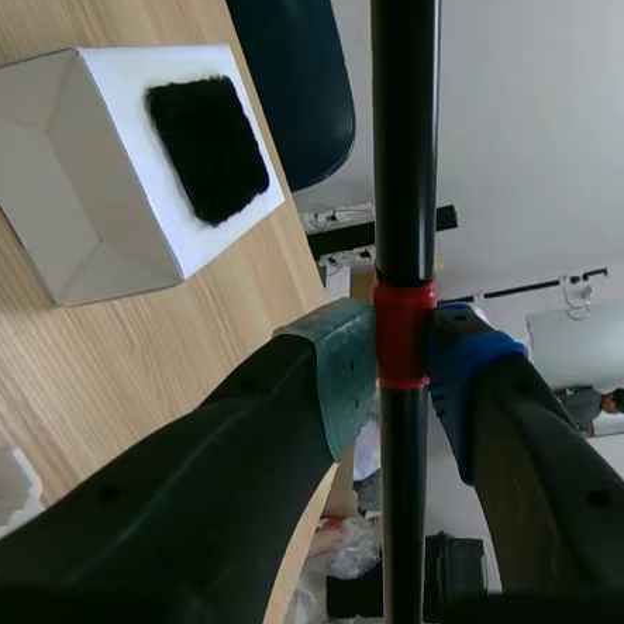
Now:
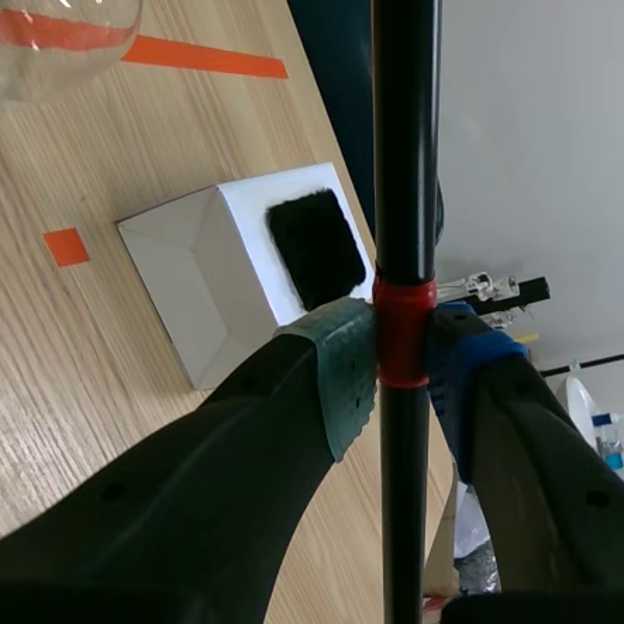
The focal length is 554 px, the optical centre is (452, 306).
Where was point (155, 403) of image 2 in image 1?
[4, 323]
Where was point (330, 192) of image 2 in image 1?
[227, 80]
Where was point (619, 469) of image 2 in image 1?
hidden
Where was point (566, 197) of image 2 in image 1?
[479, 123]
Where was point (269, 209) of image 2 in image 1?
[149, 90]
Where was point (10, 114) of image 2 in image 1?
out of view
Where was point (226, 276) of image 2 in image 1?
[94, 169]
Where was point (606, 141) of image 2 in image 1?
[523, 66]
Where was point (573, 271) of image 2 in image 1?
[481, 200]
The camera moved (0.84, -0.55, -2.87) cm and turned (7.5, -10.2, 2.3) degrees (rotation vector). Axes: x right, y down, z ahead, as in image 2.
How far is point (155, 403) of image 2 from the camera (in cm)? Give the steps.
Match in image 1: (4, 323)
Lens distortion: too large to triangulate
Estimated depth: about 32.0 cm
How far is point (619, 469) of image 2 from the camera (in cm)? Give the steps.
Match in image 1: hidden, so can't triangulate
Estimated depth: about 250.8 cm
